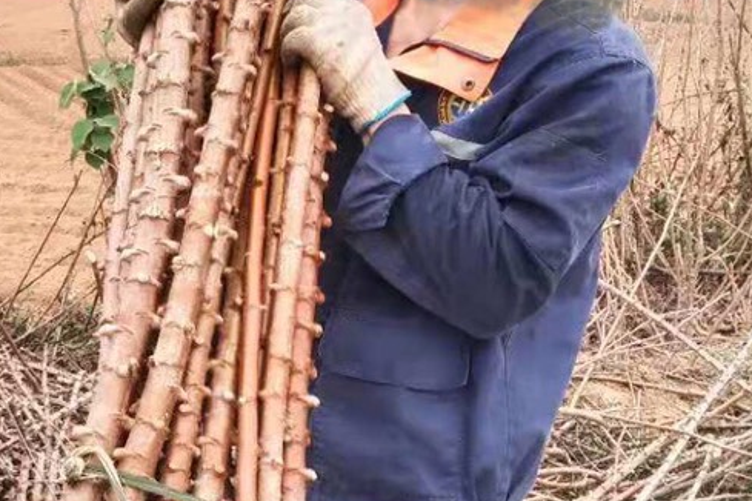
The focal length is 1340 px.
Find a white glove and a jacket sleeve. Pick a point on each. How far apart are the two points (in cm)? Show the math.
White glove: at (343, 54), depth ≈ 171.9 cm
Jacket sleeve: at (500, 197), depth ≈ 165.4 cm
Offset across the image ≈ 26.5 cm
Depth offset = 171.9 - 165.4 = 6.5 cm
Distance = sqrt(offset across the image^2 + depth offset^2) = sqrt(26.5^2 + 6.5^2) = 27.3 cm
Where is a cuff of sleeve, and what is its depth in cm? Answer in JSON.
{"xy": [385, 172], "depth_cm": 168.6}
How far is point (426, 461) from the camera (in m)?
1.813
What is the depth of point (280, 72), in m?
1.851
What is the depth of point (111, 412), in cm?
167.4
